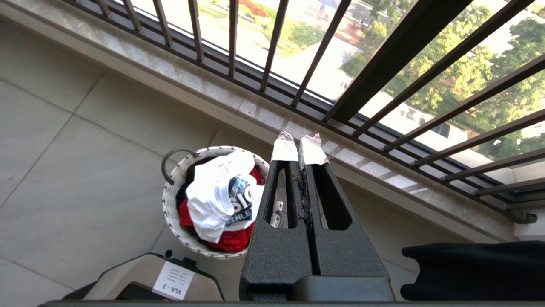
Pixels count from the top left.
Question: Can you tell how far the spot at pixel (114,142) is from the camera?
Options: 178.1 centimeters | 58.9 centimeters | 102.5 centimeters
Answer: 102.5 centimeters

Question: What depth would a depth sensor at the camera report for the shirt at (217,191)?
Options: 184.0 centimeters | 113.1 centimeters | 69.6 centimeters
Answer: 69.6 centimeters

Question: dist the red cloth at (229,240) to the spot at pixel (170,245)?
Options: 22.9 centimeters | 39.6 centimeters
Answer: 39.6 centimeters

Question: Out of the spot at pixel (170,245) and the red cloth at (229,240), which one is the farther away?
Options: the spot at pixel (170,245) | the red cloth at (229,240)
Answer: the spot at pixel (170,245)

